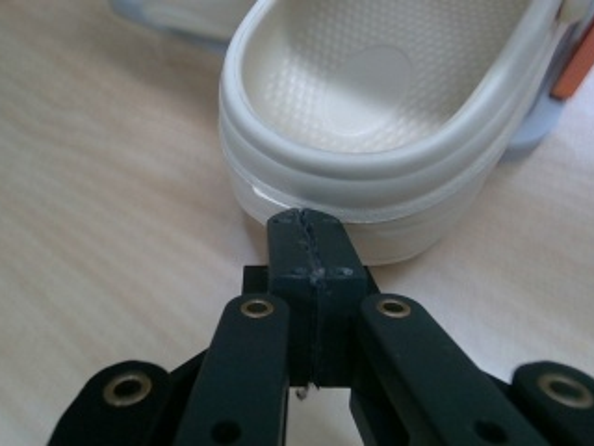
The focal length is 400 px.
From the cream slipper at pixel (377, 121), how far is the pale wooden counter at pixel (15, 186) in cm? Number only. 15.8
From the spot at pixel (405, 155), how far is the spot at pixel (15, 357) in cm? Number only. 14.9
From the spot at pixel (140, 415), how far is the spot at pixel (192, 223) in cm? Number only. 11.3
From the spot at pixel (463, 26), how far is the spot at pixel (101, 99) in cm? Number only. 16.1
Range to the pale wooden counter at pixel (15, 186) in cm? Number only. 17.1
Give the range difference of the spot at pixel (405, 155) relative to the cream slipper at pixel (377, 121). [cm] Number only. -4.8
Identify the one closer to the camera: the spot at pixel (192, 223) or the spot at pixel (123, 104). spot at pixel (192, 223)
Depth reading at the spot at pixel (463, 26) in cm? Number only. 13.4
